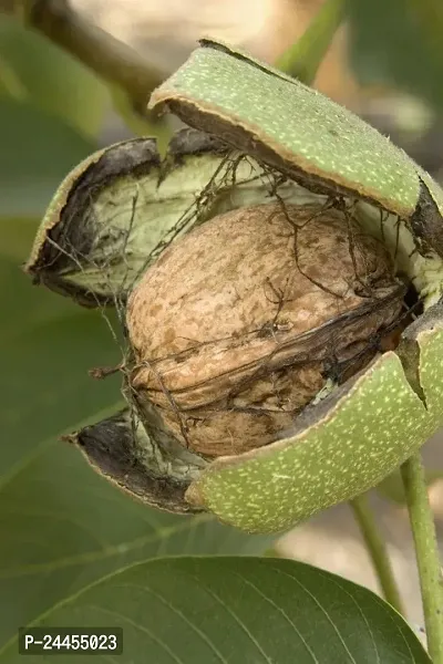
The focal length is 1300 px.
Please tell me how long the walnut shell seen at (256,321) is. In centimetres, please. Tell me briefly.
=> Best guess, 3.4 centimeters.
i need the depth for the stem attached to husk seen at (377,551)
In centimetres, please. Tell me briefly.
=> The camera is 20.6 centimeters from the stem attached to husk seen at (377,551).
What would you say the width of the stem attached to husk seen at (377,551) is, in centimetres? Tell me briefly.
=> Maybe 0.3 centimeters.
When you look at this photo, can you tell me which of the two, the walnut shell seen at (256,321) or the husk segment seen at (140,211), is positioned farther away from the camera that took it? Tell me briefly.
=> The husk segment sits farther back.
